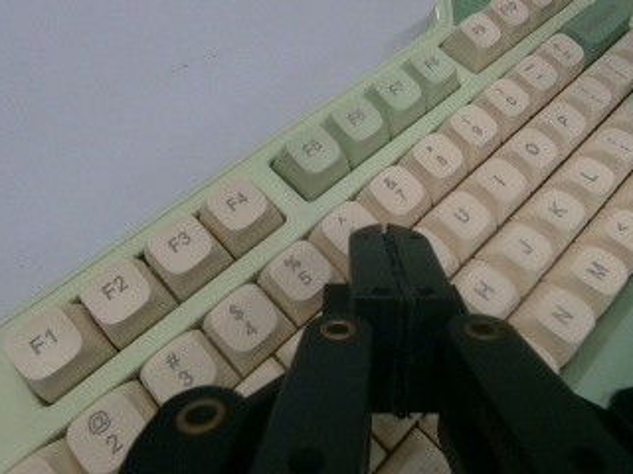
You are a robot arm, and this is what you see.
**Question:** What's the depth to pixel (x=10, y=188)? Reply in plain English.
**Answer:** Somewhere near 175 mm.

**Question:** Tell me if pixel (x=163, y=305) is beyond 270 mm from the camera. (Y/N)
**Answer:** N

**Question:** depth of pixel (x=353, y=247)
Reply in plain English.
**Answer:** Roughly 92 mm from the viewpoint.

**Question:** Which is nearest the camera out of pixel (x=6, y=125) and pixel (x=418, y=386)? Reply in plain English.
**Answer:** Pixel (x=418, y=386), I think.

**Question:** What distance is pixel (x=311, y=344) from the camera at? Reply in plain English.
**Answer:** 66 mm from the camera.

